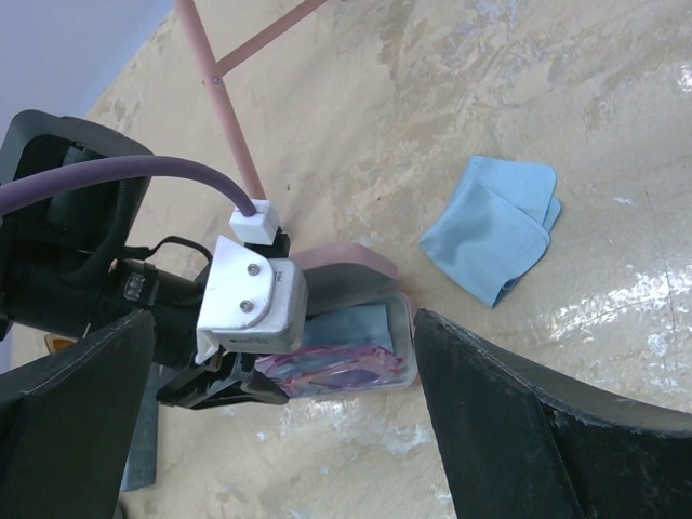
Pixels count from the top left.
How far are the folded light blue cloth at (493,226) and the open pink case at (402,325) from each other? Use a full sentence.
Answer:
The Euclidean distance from the folded light blue cloth to the open pink case measures 88 millimetres.
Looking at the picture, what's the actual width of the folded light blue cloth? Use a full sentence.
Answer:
To fit around the folded light blue cloth, the fingers should spread 65 millimetres.
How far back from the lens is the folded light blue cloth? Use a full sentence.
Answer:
From the lens, the folded light blue cloth is about 300 millimetres away.
